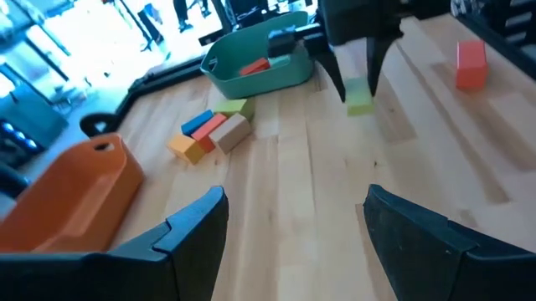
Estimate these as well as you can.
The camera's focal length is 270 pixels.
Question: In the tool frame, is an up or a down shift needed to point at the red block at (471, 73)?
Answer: Up.

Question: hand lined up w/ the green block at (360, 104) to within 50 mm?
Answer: Nope.

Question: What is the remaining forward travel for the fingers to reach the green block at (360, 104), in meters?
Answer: 0.221 m.

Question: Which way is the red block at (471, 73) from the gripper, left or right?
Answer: Right.

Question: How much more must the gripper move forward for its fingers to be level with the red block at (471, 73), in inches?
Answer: 9.9 in.

